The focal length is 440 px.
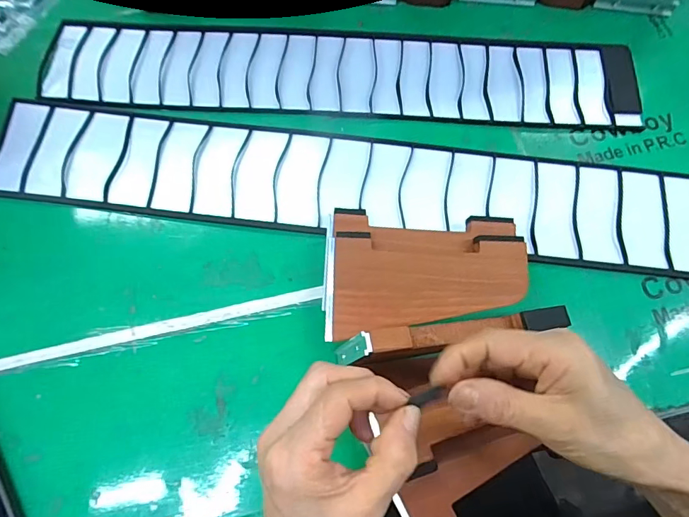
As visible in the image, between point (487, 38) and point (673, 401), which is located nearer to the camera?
point (673, 401)

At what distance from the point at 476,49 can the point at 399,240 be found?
0.23m

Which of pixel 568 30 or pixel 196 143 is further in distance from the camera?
pixel 568 30

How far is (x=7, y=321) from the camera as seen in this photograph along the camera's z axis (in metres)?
0.35

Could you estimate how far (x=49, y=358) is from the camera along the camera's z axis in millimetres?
341

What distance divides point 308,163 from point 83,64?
244mm

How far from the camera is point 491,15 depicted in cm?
45.0

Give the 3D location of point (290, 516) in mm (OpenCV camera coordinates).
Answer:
(-24, 114, 193)

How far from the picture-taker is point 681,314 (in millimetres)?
360

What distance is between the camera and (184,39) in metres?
0.43

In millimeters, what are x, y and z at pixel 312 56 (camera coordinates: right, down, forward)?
(-31, -197, 426)

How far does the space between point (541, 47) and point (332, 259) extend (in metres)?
0.31

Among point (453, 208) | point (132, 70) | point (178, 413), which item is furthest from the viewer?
point (132, 70)

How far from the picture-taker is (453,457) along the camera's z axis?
31.1 cm

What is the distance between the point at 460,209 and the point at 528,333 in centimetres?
18.2

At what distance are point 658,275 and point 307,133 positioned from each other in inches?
12.86

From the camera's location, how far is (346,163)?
39.2 centimetres

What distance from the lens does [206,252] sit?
371mm

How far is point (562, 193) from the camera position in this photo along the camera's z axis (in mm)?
386

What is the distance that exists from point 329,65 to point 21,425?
0.40 m

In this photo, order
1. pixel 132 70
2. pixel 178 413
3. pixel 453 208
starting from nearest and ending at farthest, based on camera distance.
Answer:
pixel 178 413 → pixel 453 208 → pixel 132 70

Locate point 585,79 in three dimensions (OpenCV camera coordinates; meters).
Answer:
(0.234, -0.173, 0.425)
